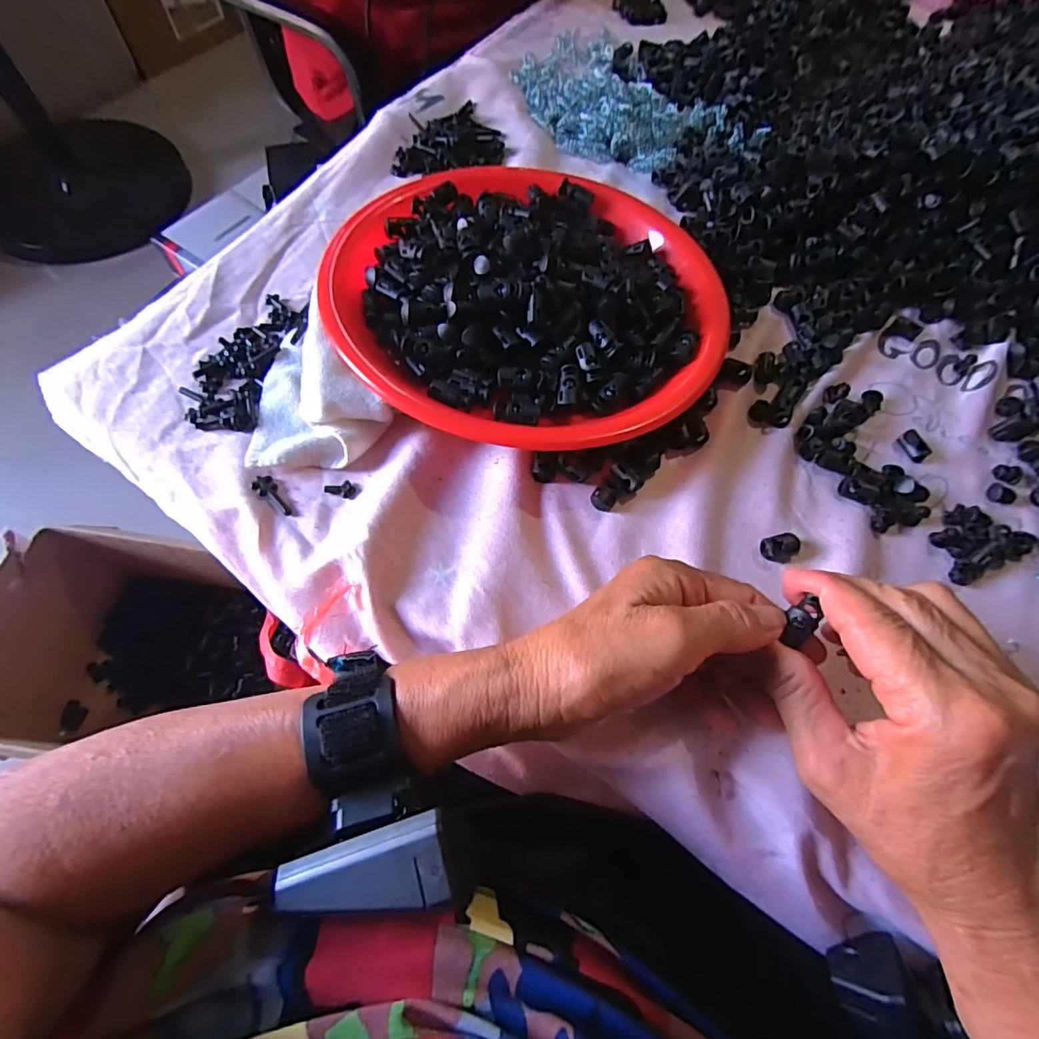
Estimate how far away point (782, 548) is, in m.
0.299
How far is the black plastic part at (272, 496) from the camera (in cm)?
29.6
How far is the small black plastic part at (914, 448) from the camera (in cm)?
34.2
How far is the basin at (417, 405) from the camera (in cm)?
34.2
